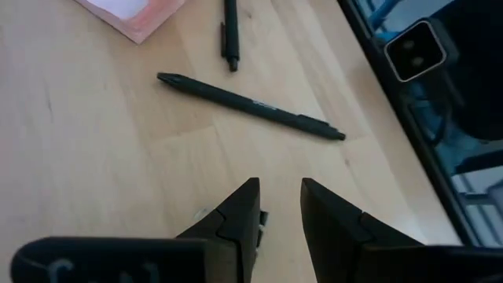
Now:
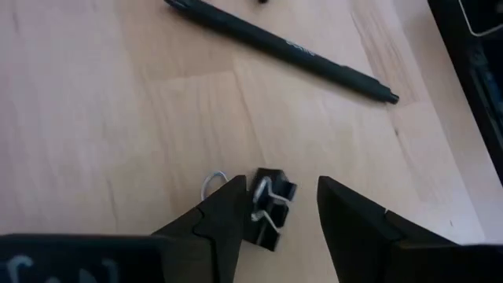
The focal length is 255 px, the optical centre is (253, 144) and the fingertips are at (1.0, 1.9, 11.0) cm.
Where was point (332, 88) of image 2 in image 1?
[292, 133]
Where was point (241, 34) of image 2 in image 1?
[218, 99]
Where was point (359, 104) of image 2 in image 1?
[315, 143]
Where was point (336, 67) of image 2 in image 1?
[293, 116]
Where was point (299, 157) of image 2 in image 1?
[269, 188]
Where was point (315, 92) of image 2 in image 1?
[279, 137]
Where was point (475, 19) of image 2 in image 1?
[402, 68]
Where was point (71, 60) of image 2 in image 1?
[90, 130]
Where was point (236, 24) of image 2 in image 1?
[214, 92]
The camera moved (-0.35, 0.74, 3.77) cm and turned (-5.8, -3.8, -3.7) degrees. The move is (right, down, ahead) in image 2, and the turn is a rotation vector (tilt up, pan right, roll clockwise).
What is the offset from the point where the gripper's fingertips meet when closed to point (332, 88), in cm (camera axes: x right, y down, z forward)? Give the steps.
In image 1: (292, 133)
Lens distortion: small
With the camera's turn undone = (292, 133) rotated by (5.8, 3.8, 3.7) degrees = (311, 110)
Shift in y = 110 - 88 = 22 px
Pixels from centre = 110 - 144 = -34 px
Depth = (focal length × move down - pixels from centre × move ahead) / shift = (255 × 0.74 - (-34) × 3.77) / 22 = (188.7 - (-128.18)) / 22 = 316.88 / 22 = 14.4 cm
Right of the camera = (x - centre x) × depth / focal length = (332 - 253) × 14.4 / 255 = 4.5 cm
Down from the camera = (y - centre y) × depth / focal length = (88 - 144) × 14.4 / 255 = -3.2 cm
From the fingertips = (right, down, depth) - fingertips = (4.5, -3.2, 14.4) - (1.0, 1.9, 11.0) = (3.5, -5.1, 3.4) cm
Is that point where the fingertips would close? no
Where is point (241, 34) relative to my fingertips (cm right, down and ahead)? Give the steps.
In image 1: (218, 99)
Lens distortion: small
With the camera's turn undone = (218, 99) rotated by (5.8, 3.8, 3.7) degrees = (238, 71)
Shift in y = 71 - 34 = 37 px
Pixels from centre = 71 - 144 = -73 px
Depth = (focal length × move down - pixels from centre × move ahead) / shift = (255 × 0.74 - (-73) × 3.77) / 37 = (188.7 - (-275.21)) / 37 = 463.91 / 37 = 12.5 cm
Right of the camera = (x - centre x) × depth / focal length = (241 - 253) × 12.5 / 255 = -0.6 cm
Down from the camera = (y - centre y) × depth / focal length = (34 - 144) × 12.5 / 255 = -5.4 cm
From the fingertips = (right, down, depth) - fingertips = (-0.6, -5.4, 12.5) - (1.0, 1.9, 11.0) = (-1.6, -7.3, 1.5) cm
Is that point where the fingertips would close? no
